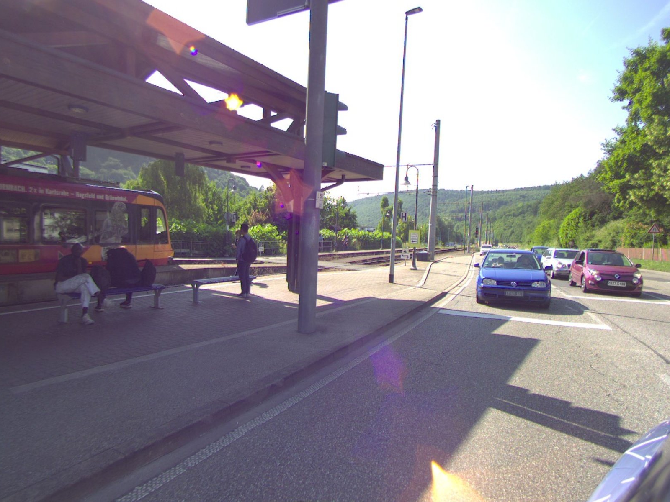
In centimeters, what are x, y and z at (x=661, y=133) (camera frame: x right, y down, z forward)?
(1780, -621, 2407)

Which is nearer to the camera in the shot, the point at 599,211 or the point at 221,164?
the point at 221,164

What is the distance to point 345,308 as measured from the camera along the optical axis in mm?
8878

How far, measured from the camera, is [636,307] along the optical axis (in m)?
11.0

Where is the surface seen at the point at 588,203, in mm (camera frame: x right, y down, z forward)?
(42176, -7547, 72510)

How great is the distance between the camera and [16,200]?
1204 centimetres

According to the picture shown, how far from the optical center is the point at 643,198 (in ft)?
83.3

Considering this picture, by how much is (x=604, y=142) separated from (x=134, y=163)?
31.2 metres

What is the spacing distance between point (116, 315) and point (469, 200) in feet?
218

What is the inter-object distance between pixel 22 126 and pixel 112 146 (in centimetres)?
175

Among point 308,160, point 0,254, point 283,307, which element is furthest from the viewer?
point 0,254

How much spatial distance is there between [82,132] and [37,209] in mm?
8619

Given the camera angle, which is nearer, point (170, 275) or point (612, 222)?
point (170, 275)

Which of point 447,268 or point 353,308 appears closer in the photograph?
point 353,308

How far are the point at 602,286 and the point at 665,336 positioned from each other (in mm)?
7648

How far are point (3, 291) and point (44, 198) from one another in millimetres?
3814

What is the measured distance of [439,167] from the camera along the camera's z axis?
33322 millimetres

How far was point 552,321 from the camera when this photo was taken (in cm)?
864

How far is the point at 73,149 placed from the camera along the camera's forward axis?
19.6 ft

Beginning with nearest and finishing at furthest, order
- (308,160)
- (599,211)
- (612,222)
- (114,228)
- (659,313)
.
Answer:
(308,160) < (659,313) < (114,228) < (612,222) < (599,211)

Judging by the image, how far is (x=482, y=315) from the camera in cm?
897

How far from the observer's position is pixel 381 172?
11.8 metres

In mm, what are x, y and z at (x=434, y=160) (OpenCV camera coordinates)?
(7779, -6875, 33356)
